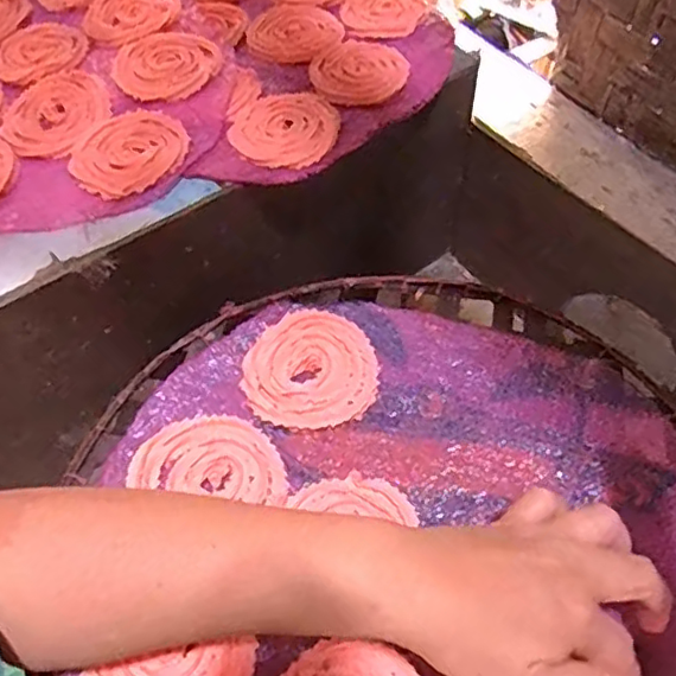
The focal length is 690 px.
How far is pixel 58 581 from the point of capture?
266mm

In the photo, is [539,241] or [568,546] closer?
[568,546]

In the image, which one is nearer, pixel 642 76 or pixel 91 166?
pixel 91 166

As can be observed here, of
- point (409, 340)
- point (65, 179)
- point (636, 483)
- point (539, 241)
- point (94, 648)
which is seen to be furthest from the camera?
point (539, 241)

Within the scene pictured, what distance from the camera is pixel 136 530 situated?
0.928ft

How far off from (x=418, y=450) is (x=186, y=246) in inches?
8.94

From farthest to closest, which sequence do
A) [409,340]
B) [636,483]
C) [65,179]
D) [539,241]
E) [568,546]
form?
[539,241] → [65,179] → [409,340] → [636,483] → [568,546]

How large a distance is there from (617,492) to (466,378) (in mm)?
110

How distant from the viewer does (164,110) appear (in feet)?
1.765

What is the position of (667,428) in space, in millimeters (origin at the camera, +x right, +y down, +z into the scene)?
(198, 55, 416)

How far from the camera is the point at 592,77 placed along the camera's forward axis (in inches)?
29.24

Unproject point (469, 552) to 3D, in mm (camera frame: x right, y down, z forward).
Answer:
(57, 94, 302)

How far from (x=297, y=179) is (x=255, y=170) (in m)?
0.031

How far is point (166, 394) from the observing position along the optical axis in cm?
43.6

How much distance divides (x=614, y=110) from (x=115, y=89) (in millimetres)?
514

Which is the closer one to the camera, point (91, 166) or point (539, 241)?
point (91, 166)

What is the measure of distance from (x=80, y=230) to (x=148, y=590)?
29.5 cm

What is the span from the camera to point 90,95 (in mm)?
550

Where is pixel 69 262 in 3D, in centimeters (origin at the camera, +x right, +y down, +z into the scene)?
(-18.0, -5.1, 46.3)

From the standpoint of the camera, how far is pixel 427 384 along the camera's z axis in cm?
44.1

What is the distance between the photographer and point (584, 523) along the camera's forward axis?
0.325 m

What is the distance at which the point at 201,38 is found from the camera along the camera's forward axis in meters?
0.591

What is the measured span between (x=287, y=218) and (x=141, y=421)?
208 mm
